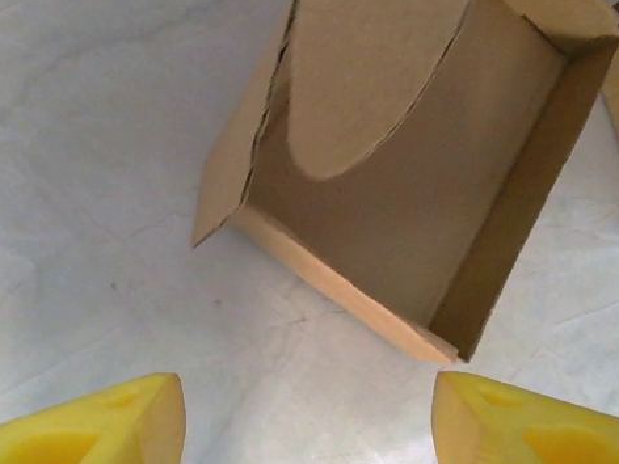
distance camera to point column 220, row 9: 339 millimetres
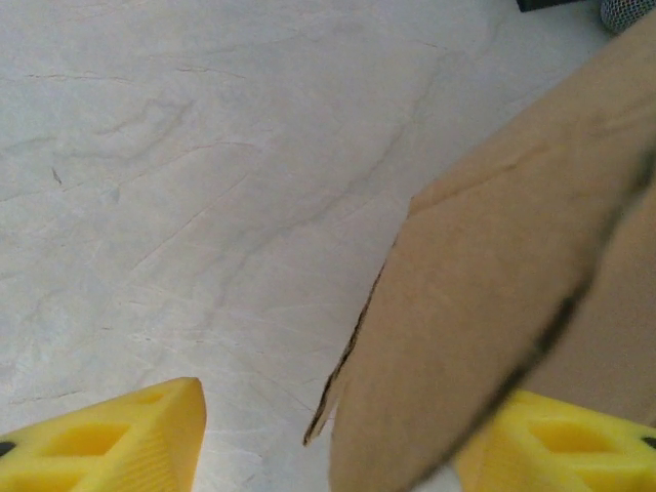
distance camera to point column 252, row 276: 267 millimetres
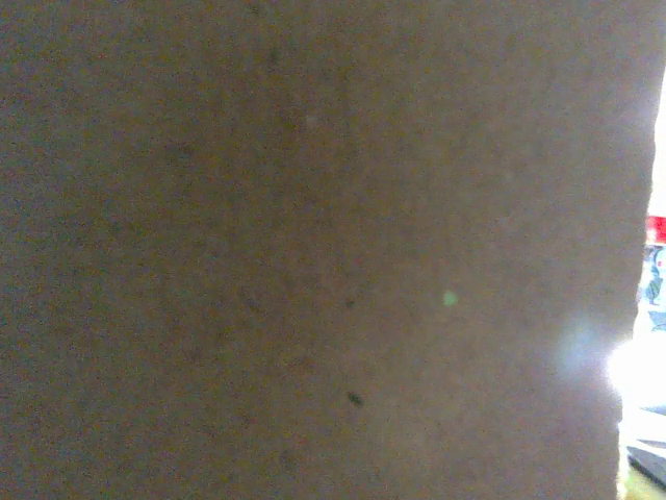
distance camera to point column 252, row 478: 38 millimetres
